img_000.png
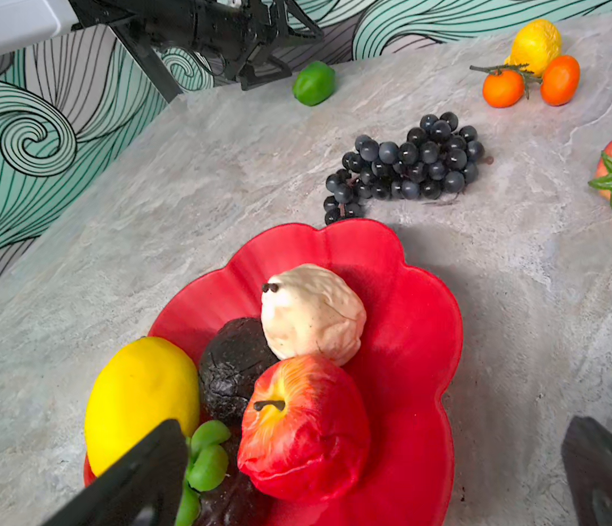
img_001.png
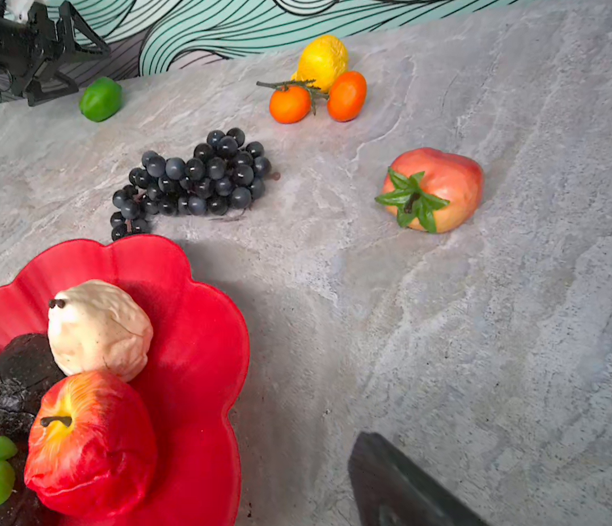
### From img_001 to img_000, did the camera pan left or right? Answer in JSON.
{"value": "left"}

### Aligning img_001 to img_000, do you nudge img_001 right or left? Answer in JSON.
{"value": "right"}

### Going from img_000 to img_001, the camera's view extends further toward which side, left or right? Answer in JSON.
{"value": "right"}

